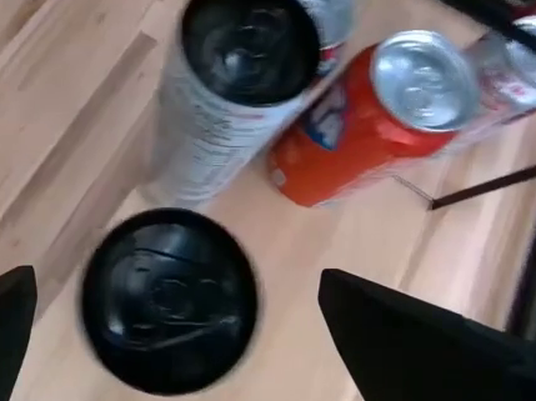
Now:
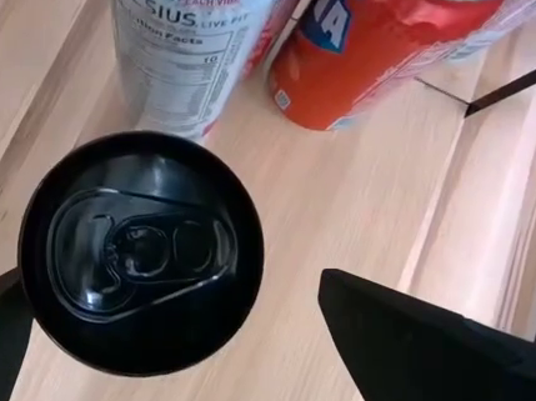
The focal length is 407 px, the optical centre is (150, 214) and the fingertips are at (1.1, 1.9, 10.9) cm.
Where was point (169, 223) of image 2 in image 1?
[192, 280]
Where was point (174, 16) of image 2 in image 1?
[215, 120]
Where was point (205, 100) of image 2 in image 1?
[220, 176]
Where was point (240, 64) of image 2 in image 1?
[253, 153]
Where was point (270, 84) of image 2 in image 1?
[270, 161]
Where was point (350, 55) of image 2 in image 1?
[339, 154]
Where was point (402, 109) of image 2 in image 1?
[378, 197]
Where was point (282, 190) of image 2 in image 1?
[276, 252]
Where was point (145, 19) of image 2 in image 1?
[190, 116]
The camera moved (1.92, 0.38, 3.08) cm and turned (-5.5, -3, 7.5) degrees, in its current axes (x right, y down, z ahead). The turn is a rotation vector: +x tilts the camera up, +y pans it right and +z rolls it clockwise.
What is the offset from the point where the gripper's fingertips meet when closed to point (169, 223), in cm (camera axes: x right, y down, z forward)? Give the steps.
Same point in image 1: (192, 280)
Lens distortion: small
Without the rotation = (192, 280) rotated by (5.5, 3, -7.5) degrees = (219, 233)
Shift in x = 219 − 169 = 50 px
Pixels from centre = 219 − 150 = 69 px
Depth = (focal length × move right − pixels from centre × move ahead) / shift = (407 × 1.92 − 69 × 3.08) / 50 = (781.44 − 212.52) / 50 = 568.92 / 50 = 11.4 cm
Right of the camera = (x − centre x) × depth / focal length = (169 − 150) × 11.4 / 407 = 0.5 cm
Down from the camera = (y − centre y) × depth / focal length = (223 − 214) × 11.4 / 407 = 0.3 cm
Offset = (right, down, depth) − fingertips = (0.5, 0.3, 11.4) − (1.1, 1.9, 10.9) = (-0.6, -1.6, 0.5) cm
Would the fingertips close on that exact spot? maybe
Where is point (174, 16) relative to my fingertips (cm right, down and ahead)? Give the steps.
Same point in image 1: (215, 120)
Lens distortion: small
Without the rotation = (215, 120) rotated by (5.5, 3, -7.5) degrees = (223, 67)
Shift in y = 67 − 16 = 51 px
Pixels from centre = 67 − 214 = -147 px
Depth = (focal length × move down − pixels from centre × move ahead) / shift = (407 × 0.38 − (-147) × 3.08) / 51 = (154.66 − (-452.76)) / 51 = 607.42 / 51 = 11.9 cm
Right of the camera = (x − centre x) × depth / focal length = (174 − 150) × 11.9 / 407 = 0.7 cm
Down from the camera = (y − centre y) × depth / focal length = (16 − 214) × 11.9 / 407 = -5.8 cm
Offset = (right, down, depth) − fingertips = (0.7, -5.8, 11.9) − (1.1, 1.9, 10.9) = (-0.4, -7.7, 1.0) cm
Would the fingertips close on that exact spot? no
